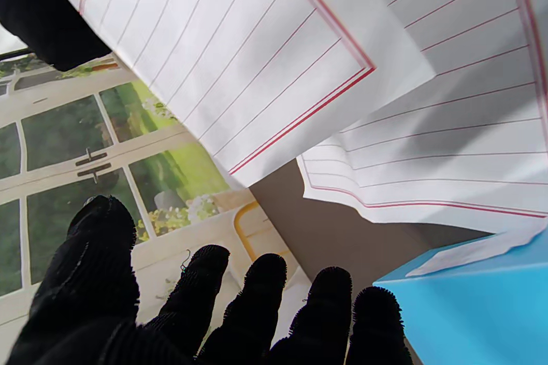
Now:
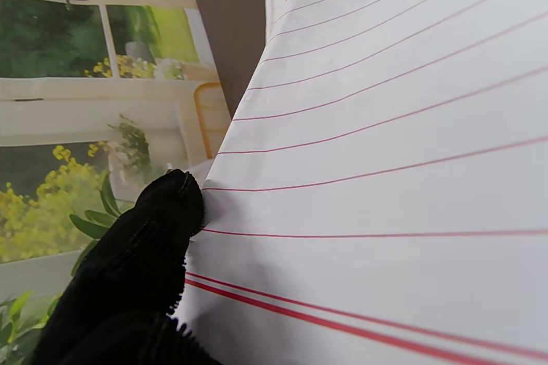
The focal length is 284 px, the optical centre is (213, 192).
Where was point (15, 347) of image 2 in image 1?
out of view
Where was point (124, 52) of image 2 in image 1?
[154, 206]
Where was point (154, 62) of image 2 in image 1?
[185, 206]
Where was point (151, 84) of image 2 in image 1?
[188, 231]
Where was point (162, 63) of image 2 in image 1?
[193, 204]
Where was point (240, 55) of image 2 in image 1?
[273, 182]
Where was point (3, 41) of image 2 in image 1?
[44, 238]
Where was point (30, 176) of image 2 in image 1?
out of view
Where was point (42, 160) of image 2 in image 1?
out of view
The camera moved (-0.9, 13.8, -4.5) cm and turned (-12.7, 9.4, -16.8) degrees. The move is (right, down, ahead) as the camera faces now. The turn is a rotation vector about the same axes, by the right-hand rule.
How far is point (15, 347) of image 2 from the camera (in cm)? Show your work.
Match in image 1: out of view, so can't triangulate
Depth ≈ 34.3 cm
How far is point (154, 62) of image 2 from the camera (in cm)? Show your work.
Match in image 1: (185, 206)
Lens distortion: small
Corrected for the turn = (185, 206) rotated by (12.7, -9.4, 16.8) degrees = (143, 127)
Shift in y = 127 - 62 = 65 px
Pixels from centre = 127 - 192 = -65 px
Depth = (focal length · move down - pixels from centre · move ahead) / shift = (284 · 13.8 - (-65) · (-4.5)) / 65 = (3919.2 - 292.5) / 65 = 3626.7 / 65 = 55.8 cm
